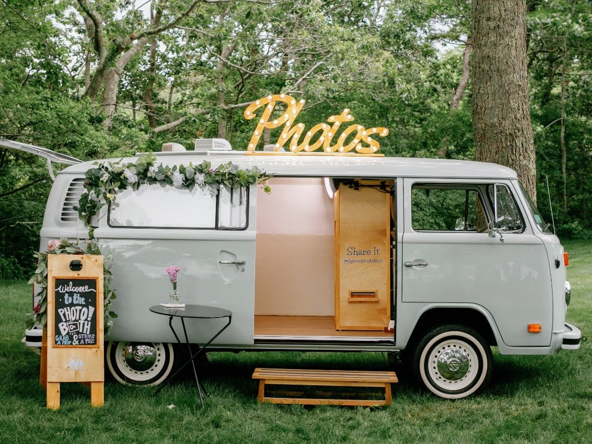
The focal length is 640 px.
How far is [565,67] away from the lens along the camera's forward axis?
22211mm

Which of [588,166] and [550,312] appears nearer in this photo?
[550,312]

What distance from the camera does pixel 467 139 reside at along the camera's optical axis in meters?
21.3

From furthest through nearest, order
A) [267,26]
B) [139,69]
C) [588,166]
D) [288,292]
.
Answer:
[588,166]
[139,69]
[267,26]
[288,292]

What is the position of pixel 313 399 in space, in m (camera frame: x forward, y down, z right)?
(5.90, 1.63, 0.16)

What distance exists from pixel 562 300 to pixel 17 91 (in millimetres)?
10453

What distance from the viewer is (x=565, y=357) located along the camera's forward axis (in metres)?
7.70

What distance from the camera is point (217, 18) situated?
61.3 feet

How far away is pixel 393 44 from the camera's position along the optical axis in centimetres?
1941

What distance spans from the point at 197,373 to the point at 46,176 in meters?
9.54

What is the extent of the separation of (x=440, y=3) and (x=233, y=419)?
1834cm

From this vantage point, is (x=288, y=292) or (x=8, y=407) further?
(x=288, y=292)

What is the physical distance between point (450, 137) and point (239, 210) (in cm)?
1649

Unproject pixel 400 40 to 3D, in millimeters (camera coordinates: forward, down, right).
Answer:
(19395, -5464, 3145)

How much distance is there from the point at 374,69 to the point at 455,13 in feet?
19.5

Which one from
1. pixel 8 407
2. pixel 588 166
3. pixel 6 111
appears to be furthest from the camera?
pixel 588 166

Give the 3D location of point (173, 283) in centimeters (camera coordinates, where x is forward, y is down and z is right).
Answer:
(582, 56, -111)

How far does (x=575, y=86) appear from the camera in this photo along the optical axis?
907 inches

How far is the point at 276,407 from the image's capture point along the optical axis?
5.76 meters

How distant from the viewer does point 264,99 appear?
7161 mm

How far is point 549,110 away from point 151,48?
46.5 ft

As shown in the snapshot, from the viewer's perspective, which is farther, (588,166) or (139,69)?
(588,166)

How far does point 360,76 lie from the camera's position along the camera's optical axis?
55.9 feet
